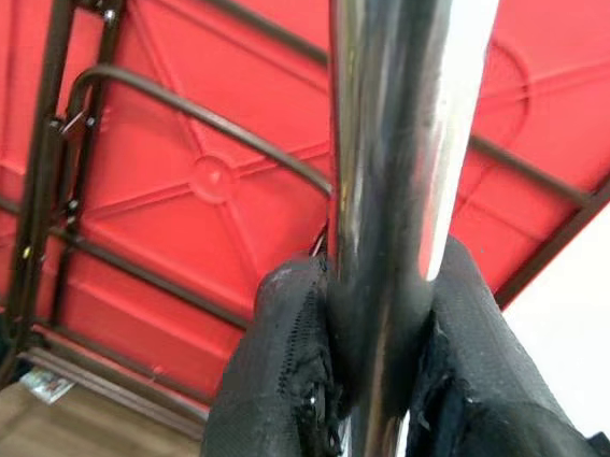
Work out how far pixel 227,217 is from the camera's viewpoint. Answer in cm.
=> About 58.1 cm from the camera.
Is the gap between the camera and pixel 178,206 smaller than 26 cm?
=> no
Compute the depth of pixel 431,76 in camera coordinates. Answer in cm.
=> It's about 7.0 cm away.
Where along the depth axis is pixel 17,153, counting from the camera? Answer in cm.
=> That's 59.9 cm.
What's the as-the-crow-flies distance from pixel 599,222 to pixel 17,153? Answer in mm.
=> I get 768 mm.
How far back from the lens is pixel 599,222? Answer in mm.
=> 554 mm from the camera.
